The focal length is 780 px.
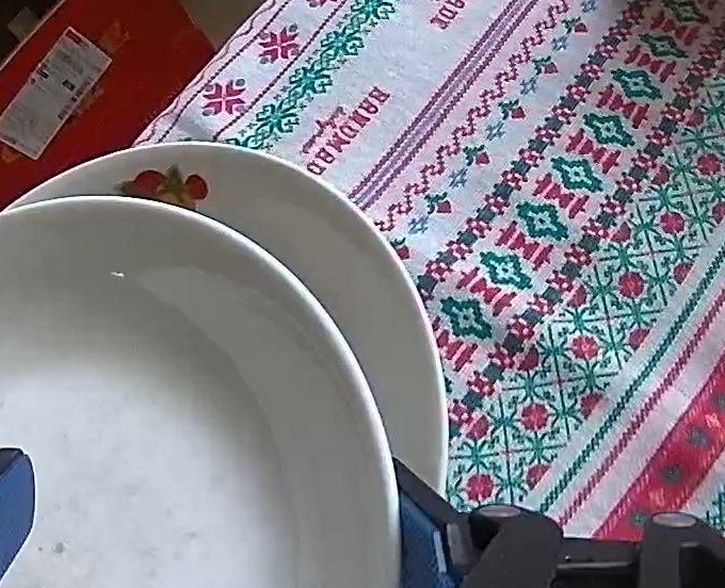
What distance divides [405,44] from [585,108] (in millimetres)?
65

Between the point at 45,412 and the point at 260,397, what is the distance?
0.05 metres

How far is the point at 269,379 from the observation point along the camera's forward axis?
0.15m

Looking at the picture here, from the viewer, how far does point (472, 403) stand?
0.20 m

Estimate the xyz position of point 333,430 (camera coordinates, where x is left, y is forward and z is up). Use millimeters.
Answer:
(5, 134, -23)

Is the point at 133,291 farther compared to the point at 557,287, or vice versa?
the point at 557,287

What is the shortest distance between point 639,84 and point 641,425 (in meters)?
0.10

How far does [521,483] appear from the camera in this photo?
0.628ft

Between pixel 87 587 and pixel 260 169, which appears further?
pixel 260 169

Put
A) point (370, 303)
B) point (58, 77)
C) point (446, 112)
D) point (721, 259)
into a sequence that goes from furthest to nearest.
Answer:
1. point (58, 77)
2. point (446, 112)
3. point (721, 259)
4. point (370, 303)

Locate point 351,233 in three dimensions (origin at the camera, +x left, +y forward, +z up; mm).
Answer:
(2, 183, 14)

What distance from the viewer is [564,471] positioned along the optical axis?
0.19 m

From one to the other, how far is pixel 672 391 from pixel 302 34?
17.2cm

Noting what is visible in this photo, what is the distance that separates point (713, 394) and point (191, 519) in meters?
0.13

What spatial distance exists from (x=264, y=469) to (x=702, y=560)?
86 mm

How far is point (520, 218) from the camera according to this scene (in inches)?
8.62

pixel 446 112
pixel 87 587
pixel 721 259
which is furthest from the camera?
pixel 446 112

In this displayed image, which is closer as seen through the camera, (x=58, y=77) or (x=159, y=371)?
(x=159, y=371)

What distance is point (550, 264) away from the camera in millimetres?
212

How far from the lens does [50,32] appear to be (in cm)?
66.4

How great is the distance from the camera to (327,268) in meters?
0.19

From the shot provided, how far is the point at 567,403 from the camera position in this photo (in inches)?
7.70

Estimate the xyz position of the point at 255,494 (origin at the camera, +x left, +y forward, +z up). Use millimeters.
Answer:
(20, 147, -38)
